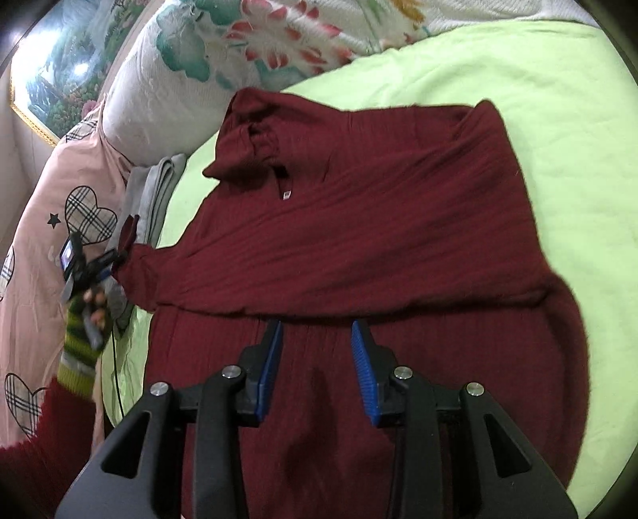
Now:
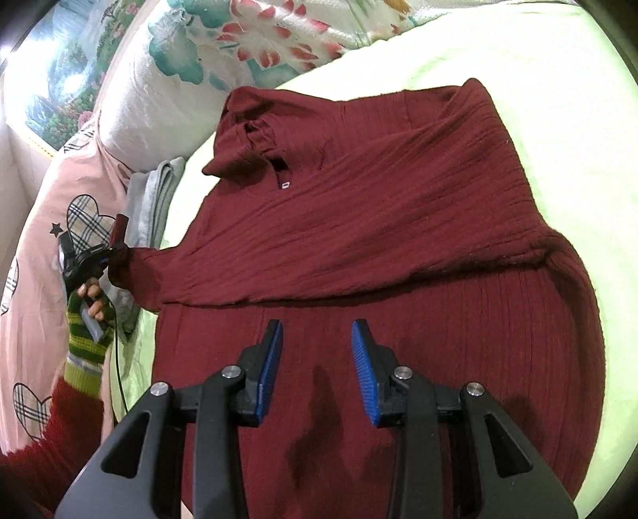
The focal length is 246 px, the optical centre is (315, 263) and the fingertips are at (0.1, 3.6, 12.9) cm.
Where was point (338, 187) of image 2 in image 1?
[341, 203]
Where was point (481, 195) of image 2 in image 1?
[486, 228]
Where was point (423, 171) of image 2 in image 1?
[428, 195]
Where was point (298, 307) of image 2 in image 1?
[295, 323]
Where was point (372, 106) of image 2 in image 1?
[380, 120]
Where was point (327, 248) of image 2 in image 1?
[327, 266]
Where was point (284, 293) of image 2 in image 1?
[281, 308]
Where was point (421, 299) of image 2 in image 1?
[418, 328]
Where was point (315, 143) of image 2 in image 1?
[319, 154]
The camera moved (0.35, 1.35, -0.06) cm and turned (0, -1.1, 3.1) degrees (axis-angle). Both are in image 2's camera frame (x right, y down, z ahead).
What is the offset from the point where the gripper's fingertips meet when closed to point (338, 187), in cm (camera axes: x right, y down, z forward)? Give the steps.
In image 1: (341, 203)
Lens distortion: too large to triangulate
Estimated depth ≈ 20.3 cm
Right of the camera ≈ 2.0 cm
Down from the camera ≈ -6.6 cm
From the fingertips = (right, down, depth) − fingertips = (2.0, -6.6, 20.3) − (0.1, 3.6, 12.9) = (1.9, -10.2, 7.4) cm
Between the fingers? no
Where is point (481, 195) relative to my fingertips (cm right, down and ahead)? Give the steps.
In image 1: (486, 228)
Lens distortion: too large to triangulate
Estimated depth ≈ 11.7 cm
Right of the camera ≈ 9.9 cm
Down from the camera ≈ -4.1 cm
From the fingertips = (right, down, depth) − fingertips = (9.9, -4.1, 11.7) − (0.1, 3.6, 12.9) = (9.8, -7.7, -1.2) cm
Between the fingers? no
